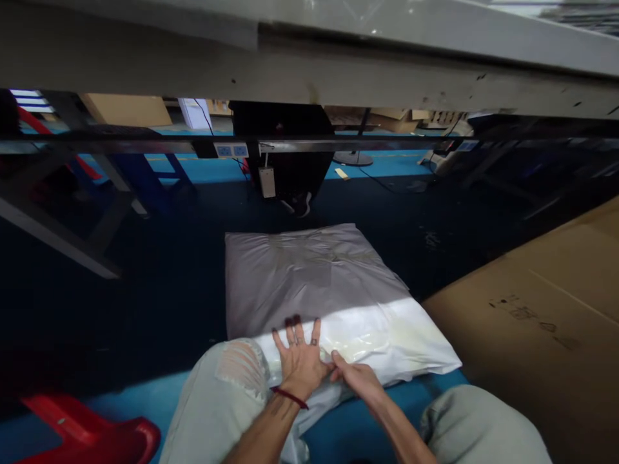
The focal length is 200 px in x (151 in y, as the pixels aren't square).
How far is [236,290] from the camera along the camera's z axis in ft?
1.814

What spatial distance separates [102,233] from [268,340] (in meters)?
0.705

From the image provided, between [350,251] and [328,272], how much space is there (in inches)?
6.09

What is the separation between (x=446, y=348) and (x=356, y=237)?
0.450 m

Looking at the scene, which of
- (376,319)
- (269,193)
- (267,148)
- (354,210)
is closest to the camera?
(376,319)

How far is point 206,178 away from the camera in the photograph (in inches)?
46.43

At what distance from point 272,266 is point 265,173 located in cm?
45.9

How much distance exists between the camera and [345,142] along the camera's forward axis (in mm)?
671

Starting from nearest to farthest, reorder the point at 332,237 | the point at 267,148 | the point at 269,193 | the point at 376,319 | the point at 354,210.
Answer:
1. the point at 376,319
2. the point at 267,148
3. the point at 332,237
4. the point at 269,193
5. the point at 354,210

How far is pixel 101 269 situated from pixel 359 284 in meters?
0.801

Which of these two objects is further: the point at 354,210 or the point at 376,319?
the point at 354,210

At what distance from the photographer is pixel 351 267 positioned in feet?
2.060

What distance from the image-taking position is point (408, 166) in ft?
6.020

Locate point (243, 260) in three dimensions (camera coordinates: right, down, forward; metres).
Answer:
(-0.203, 0.119, 0.617)

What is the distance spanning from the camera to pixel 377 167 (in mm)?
1738

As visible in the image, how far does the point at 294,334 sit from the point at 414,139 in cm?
93.0

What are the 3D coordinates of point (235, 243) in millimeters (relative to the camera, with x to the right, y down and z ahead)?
(-252, 51, 678)

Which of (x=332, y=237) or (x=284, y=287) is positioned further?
(x=332, y=237)

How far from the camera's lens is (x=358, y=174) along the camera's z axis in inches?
62.81

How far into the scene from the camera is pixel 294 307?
497mm

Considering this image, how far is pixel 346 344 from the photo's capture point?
1.441ft

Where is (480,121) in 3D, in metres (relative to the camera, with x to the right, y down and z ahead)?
(1.089, -0.929, 1.347)
